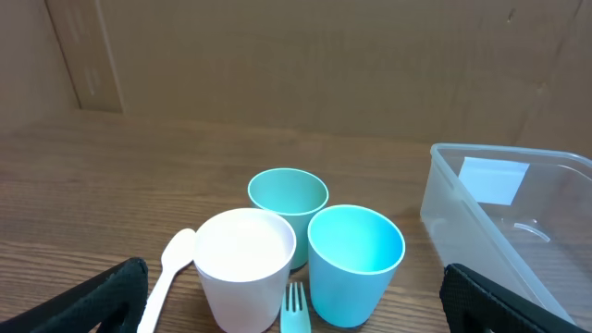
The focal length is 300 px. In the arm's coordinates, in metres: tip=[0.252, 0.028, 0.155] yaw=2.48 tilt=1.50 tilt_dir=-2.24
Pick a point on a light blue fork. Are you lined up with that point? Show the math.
Light blue fork: at (294, 319)
Going straight down, the gripper lands: below the picture
Error right in the picture ≈ 0.011 m
Error up in the picture ≈ 0.091 m
Picture right, in the arm's axes = (cos(yaw), sin(yaw)) = (cos(2.48), sin(2.48)) = (-0.789, 0.614)
Picture up, in the arm's axes = (-sin(yaw), cos(yaw)) = (-0.614, -0.789)
Move = error right × picture right + error up × picture up = 0.011 × (-0.789, 0.614) + 0.091 × (-0.614, -0.789) = (-0.065, -0.065) m
New position = tip + move = (0.252, 0.028) + (-0.065, -0.065) = (0.187, -0.037) m
Length of the move = √((-0.065)² + (-0.065)²) = 0.092 m
Lined up (within 0.02 m)? 0.092 ≥ 0.02, so no
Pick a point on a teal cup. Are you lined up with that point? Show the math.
Teal cup: at (356, 241)
Going straight down, the gripper lands: below the picture
Error right in the picture ≈ 0.065 m
Error up in the picture ≈ 0.142 m
Picture right, in the arm's axes = (cos(yaw), sin(yaw)) = (cos(2.48), sin(2.48)) = (-0.789, 0.614)
Picture up, in the arm's axes = (-sin(yaw), cos(yaw)) = (-0.614, -0.789)
Move = error right × picture right + error up × picture up = 0.065 × (-0.789, 0.614) + 0.142 × (-0.614, -0.789) = (-0.138, -0.072) m
New position = tip + move = (0.252, 0.028) + (-0.138, -0.072) = (0.114, -0.044) m
Length of the move = √((-0.138)² + (-0.072)²) = 0.156 m
Lined up (within 0.02 m)? 0.156 ≥ 0.02, so no
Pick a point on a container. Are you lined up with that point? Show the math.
Container: at (506, 206)
Going straight down, the gripper lands: below the picture
Error right in the picture ≈ 0.284 m
Error up in the picture ≈ 0.245 m
Picture right, in the arm's axes = (cos(yaw), sin(yaw)) = (cos(2.48), sin(2.48)) = (-0.789, 0.614)
Picture up, in the arm's axes = (-sin(yaw), cos(yaw)) = (-0.614, -0.789)
Move = error right × picture right + error up × picture up = 0.284 × (-0.789, 0.614) + 0.245 × (-0.614, -0.789) = (-0.375, -0.019) m
New position = tip + move = (0.252, 0.028) + (-0.375, -0.019) = (-0.123, 0.009) m
Length of the move = √((-0.375)² + (-0.019)²) = 0.375 m
Lined up (within 0.02 m)? 0.375 ≥ 0.02, so no
